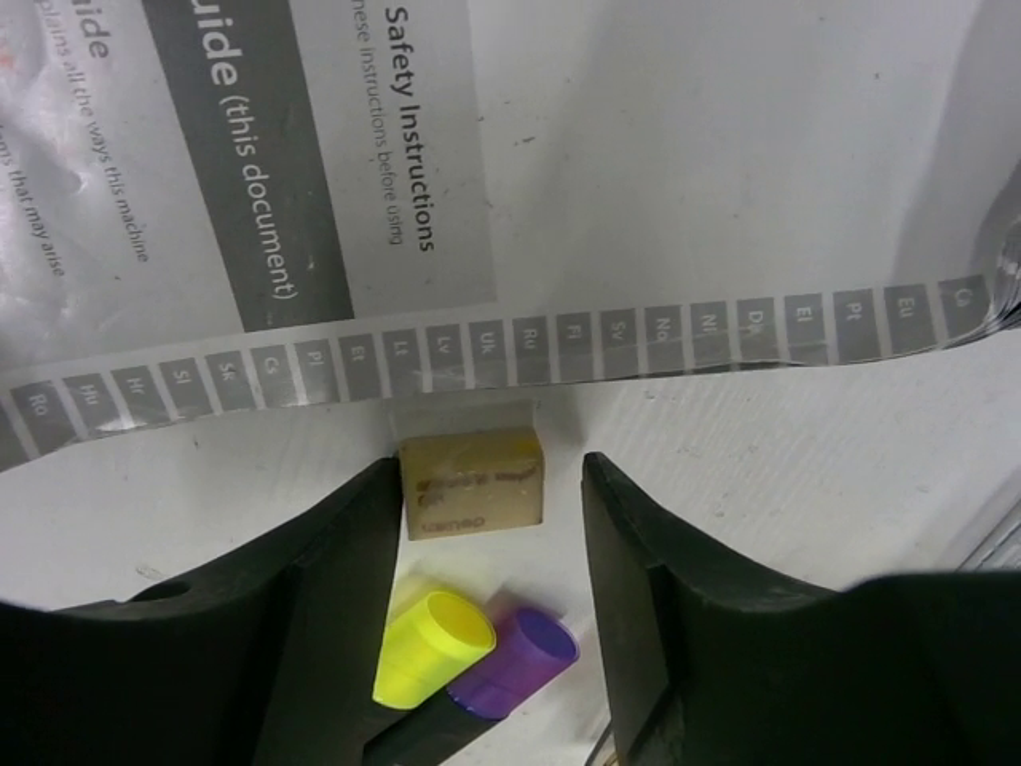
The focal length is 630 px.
How wide does the hand have to open to take the small tan eraser at (473, 484)?
The breadth of the small tan eraser at (473, 484) is about 3.2 centimeters.
Which lies at a shorter distance from the camera: the yellow-capped marker at (431, 647) or the small tan eraser at (473, 484)?
The nearer to the camera, of the yellow-capped marker at (431, 647) and the small tan eraser at (473, 484), is the small tan eraser.
Based on this photo, what's the distance between the purple-capped marker at (514, 663) and the yellow-capped marker at (431, 647)?
distance from the purple-capped marker at (514, 663) to the yellow-capped marker at (431, 647) is roughly 2.6 centimeters
